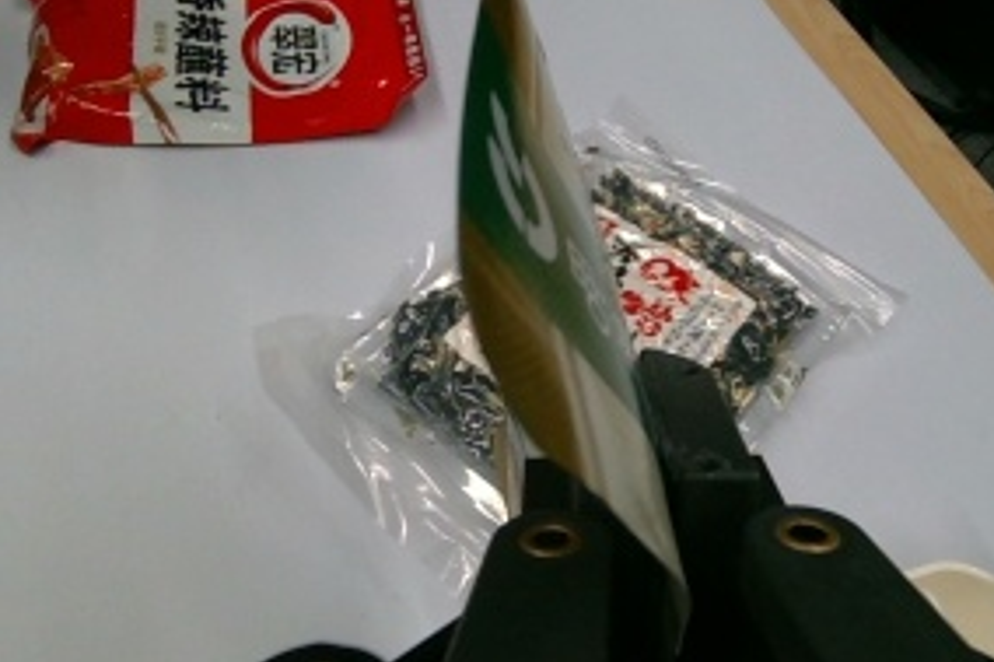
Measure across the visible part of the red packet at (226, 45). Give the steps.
True span ≈ 20.3 cm
Endpoints: (30, 52), (422, 40)
Span in the image = sqrt((422 - 30)^2 + (52 - 40)^2) = 392 px
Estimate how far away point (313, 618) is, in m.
0.285
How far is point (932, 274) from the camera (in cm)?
42.0
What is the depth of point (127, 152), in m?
0.395
